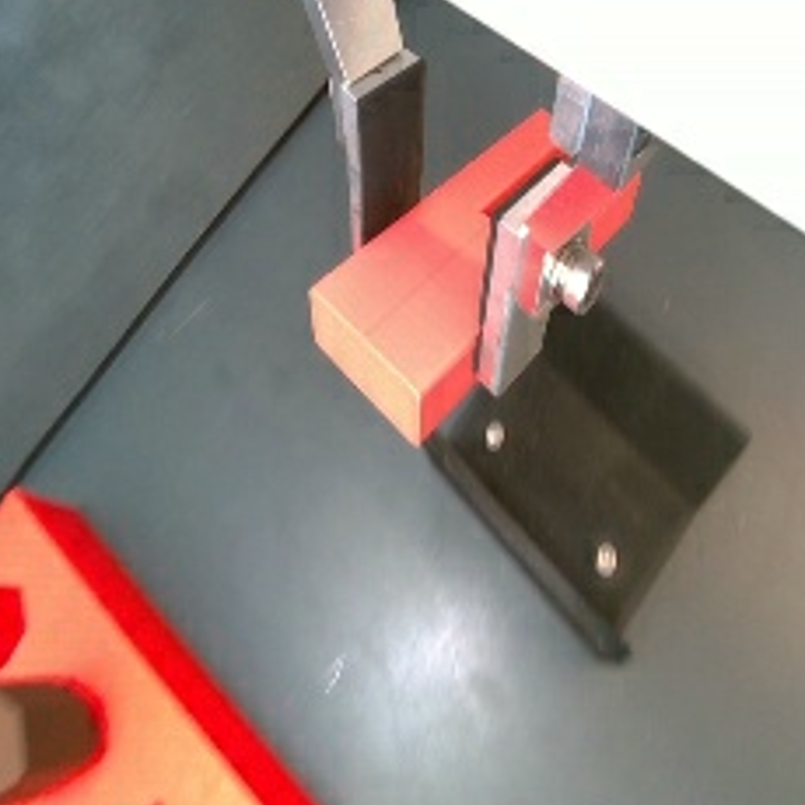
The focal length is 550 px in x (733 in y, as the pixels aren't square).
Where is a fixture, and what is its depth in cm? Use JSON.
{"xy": [614, 481], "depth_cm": 29.2}
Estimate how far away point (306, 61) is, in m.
0.39
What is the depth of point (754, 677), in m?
0.26
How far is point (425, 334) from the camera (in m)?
0.14
